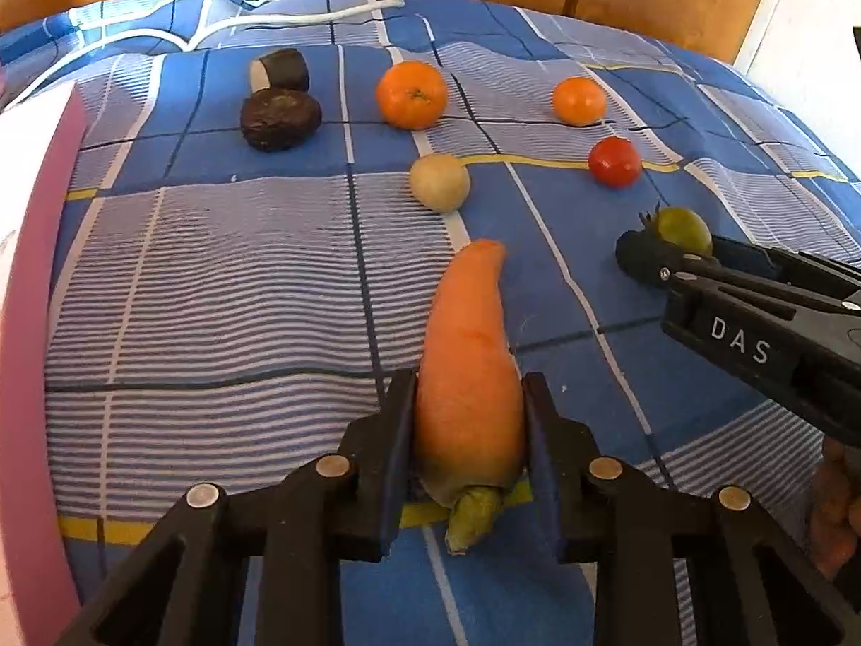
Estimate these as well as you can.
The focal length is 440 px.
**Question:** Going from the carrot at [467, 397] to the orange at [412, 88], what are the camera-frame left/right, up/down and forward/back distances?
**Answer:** 28 mm to the left / 125 mm up / 110 mm forward.

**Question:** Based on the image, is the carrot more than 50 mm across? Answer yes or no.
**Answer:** No.

